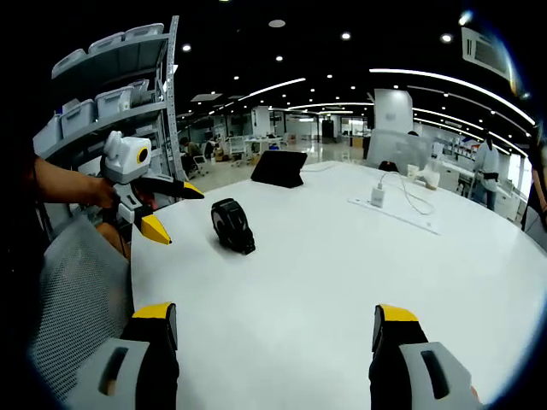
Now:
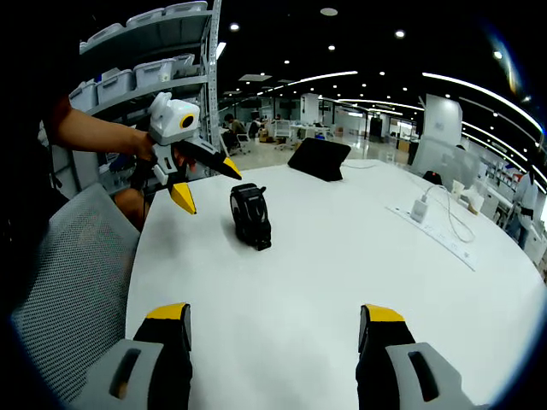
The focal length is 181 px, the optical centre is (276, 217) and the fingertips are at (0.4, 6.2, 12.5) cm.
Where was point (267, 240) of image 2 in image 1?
[251, 245]
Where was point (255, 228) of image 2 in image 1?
[240, 235]
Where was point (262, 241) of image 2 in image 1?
[247, 246]
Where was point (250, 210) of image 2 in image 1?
[233, 220]
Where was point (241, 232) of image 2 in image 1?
[227, 241]
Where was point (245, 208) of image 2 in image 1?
[228, 220]
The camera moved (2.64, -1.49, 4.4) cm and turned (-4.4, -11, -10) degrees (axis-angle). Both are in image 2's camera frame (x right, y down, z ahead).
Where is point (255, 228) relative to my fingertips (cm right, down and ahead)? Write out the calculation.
Match in image 1: (240, 235)
Lens distortion: too large to triangulate
Estimated depth ≈ 28.0 cm
Right of the camera ≈ -3.1 cm
Down from the camera ≈ 1.6 cm
From the fingertips = (right, down, depth) - fingertips = (-3.1, 1.6, 28.0) - (0.4, 6.2, 12.5) = (-3.5, -4.6, 15.5) cm
Between the fingers? no
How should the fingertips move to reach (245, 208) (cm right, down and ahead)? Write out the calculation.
Match in image 1: (228, 220)
Lens distortion: small
Without the rotation = (228, 220) rotated by (4.4, 11, 10) degrees = (265, 201)
Parallax in x = 265 - 245 = 20 px
Pixels from centre = 265 - 276 = -11 px
Depth = (focal length · move right - pixels from centre · move ahead) / parallax = (181 · 2.64 - (-11) · 4.4) / 20 = (477.84 - (-48.4)) / 20 = 526.24 / 20 = 26.3 cm
Right of the camera = (x - centre x) · depth / focal length = (245 - 276) · 26.3 / 181 = -4.5 cm
Down from the camera = (y - centre y) · depth / focal length = (208 - 217) · 26.3 / 181 = -1.3 cm
From the fingertips = (right, down, depth) - fingertips = (-4.5, -1.3, 26.3) - (0.4, 6.2, 12.5) = (-4.9, -7.5, 13.8) cm
Between the fingers? no
